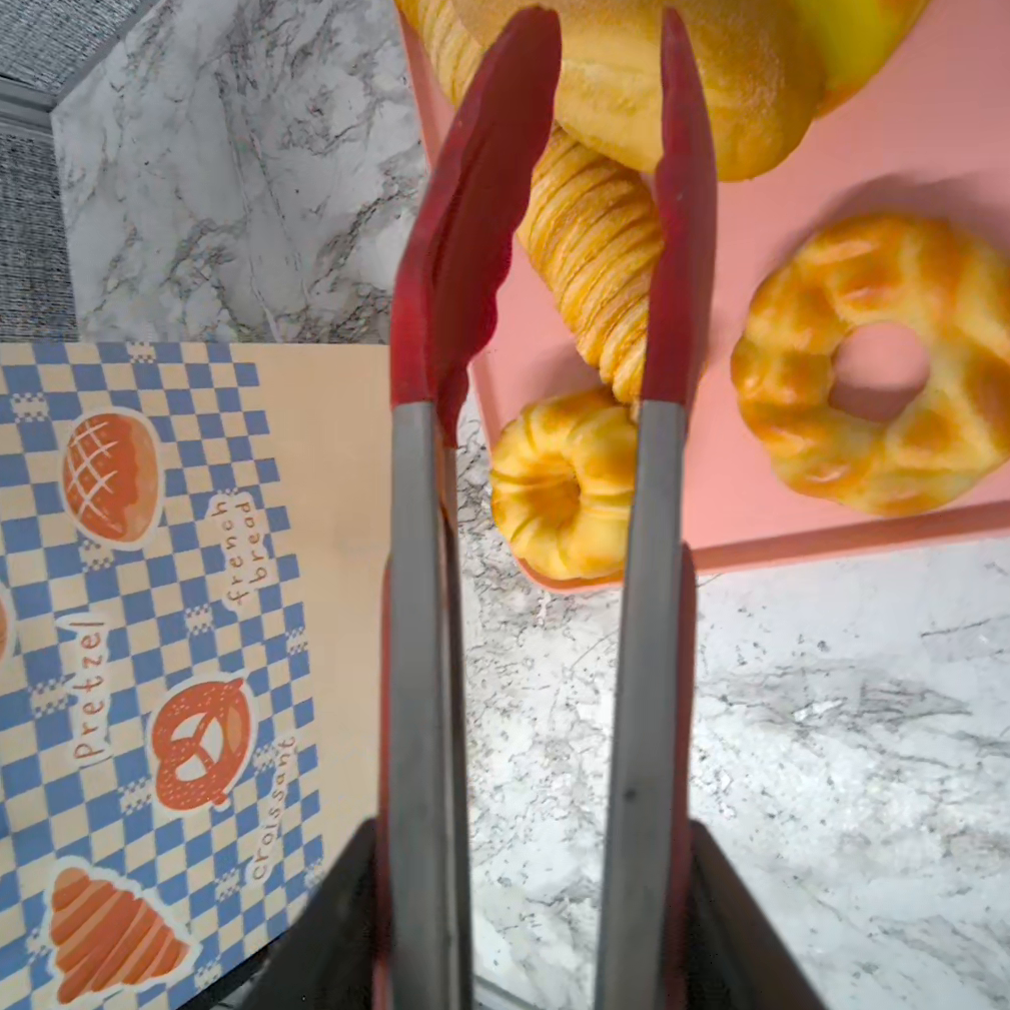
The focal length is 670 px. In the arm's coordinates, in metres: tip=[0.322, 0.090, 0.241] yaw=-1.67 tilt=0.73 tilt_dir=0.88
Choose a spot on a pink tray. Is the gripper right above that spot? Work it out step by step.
Pink tray: pixel (946, 140)
Spot straight below the gripper: (528, 858)
Gap right in the image: about 0.025 m
Gap up in the image: about 0.151 m
Image right, in the arm's axes = (cos(yaw), sin(yaw)) = (cos(-1.67), sin(-1.67)) = (-0.099, -0.995)
Image up, in the arm's axes = (-sin(yaw), cos(yaw)) = (0.995, -0.099)
Move = gap right * image right + gap up * image up = 0.025 * (-0.099, -0.995) + 0.151 * (0.995, -0.099) = (0.148, -0.040) m
Goal = tip + move = (0.322, 0.090) + (0.148, -0.040) = (0.470, 0.050) m
Length of the move = sqrt(0.148^2 + (-0.040)^2) = 0.153 m
Lined up (within 0.02 m)? 0.153 >= 0.02, so no
